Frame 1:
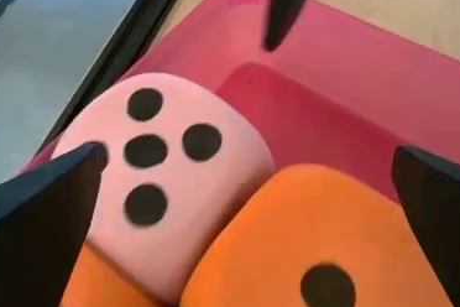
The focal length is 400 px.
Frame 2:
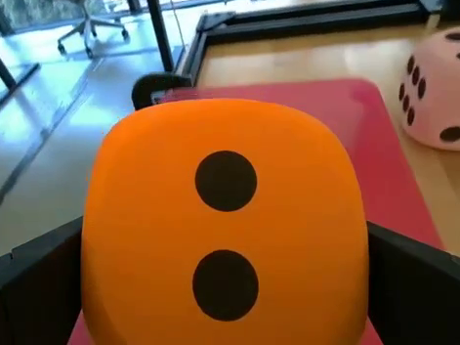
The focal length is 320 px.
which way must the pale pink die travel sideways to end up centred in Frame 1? right
